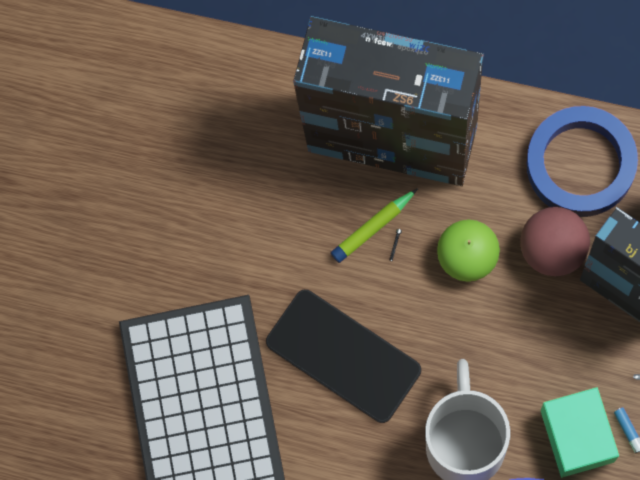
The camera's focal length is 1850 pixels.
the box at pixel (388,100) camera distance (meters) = 1.63
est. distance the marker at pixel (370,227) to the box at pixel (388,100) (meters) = 0.21
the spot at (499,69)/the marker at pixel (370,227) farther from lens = spot at (499,69)
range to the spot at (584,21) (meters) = 2.60
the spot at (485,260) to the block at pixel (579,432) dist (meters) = 0.19
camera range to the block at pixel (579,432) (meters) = 1.72
